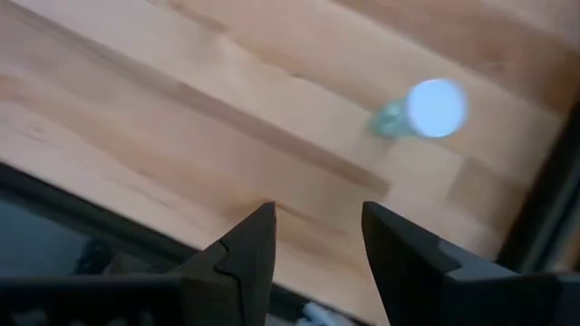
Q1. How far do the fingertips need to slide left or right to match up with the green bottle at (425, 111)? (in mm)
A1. Right: 47 millimeters

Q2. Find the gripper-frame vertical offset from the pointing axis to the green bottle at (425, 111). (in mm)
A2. Up: 31 millimeters

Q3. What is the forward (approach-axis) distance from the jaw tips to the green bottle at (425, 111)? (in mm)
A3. 34 millimeters

